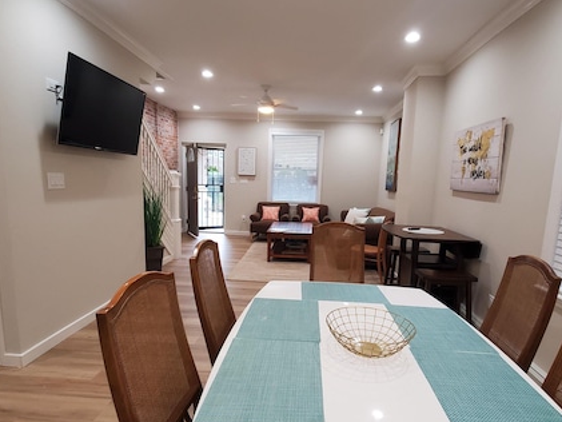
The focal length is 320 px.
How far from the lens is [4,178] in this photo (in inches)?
80.7

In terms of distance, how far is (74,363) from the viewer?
216cm

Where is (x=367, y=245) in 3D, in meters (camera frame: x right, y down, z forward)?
(1.31, 0.55, 4.74)

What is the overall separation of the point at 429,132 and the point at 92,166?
364cm

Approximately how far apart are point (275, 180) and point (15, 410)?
19.5ft

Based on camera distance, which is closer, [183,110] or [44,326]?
[44,326]

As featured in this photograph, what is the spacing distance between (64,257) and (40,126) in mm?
972

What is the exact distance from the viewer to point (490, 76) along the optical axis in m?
2.87

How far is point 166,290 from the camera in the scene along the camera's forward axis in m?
1.02

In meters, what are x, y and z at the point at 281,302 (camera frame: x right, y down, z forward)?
(0.00, 0.43, 1.42)

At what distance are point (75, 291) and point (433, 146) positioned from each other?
405cm

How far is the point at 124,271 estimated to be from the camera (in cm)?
333

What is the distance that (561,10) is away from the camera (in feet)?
6.93

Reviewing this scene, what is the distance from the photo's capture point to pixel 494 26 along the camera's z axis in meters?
2.77

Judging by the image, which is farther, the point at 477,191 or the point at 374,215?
the point at 374,215

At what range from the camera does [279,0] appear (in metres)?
2.59

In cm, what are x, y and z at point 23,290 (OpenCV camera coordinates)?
(-174, 55, 214)

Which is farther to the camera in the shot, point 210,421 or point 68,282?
point 68,282

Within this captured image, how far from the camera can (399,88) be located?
4766 mm

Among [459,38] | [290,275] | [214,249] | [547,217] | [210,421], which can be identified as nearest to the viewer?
[210,421]

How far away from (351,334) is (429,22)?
284 cm

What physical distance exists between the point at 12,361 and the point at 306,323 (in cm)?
220

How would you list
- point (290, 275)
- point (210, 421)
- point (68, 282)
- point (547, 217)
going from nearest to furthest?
point (210, 421) < point (547, 217) < point (68, 282) < point (290, 275)
